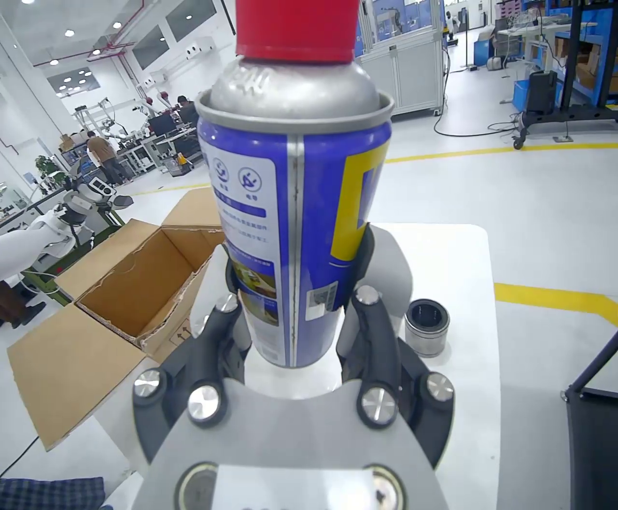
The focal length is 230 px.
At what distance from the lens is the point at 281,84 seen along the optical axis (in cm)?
5.8

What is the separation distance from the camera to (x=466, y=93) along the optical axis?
3.115m

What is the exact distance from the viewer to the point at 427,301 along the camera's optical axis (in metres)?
0.282

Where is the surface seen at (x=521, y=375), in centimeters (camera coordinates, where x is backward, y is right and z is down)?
(-72.6, 78.1, 44.0)

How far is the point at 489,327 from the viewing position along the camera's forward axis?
305 mm

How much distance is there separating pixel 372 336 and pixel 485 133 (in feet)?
9.569

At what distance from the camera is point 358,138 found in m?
0.063

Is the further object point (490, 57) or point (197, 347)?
point (490, 57)

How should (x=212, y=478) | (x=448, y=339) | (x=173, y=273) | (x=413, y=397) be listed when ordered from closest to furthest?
1. (x=212, y=478)
2. (x=413, y=397)
3. (x=448, y=339)
4. (x=173, y=273)

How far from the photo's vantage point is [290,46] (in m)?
0.057

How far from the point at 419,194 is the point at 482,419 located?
5.627 ft

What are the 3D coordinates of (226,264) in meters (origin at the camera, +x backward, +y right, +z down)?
(-0.105, -0.033, 0.007)

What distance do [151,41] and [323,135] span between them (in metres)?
8.096

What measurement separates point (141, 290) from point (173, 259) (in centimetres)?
10.0

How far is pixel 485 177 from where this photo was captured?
61.65 inches

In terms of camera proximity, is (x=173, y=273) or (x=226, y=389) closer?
(x=226, y=389)

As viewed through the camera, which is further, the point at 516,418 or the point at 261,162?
the point at 516,418

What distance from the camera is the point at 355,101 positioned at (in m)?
0.062

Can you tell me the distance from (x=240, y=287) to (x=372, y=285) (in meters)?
0.061

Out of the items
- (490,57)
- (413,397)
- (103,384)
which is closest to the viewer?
(413,397)

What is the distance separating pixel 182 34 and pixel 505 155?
685.6cm

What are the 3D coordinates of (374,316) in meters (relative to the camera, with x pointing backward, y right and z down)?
(-0.078, 0.026, 0.023)

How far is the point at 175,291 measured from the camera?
589 mm
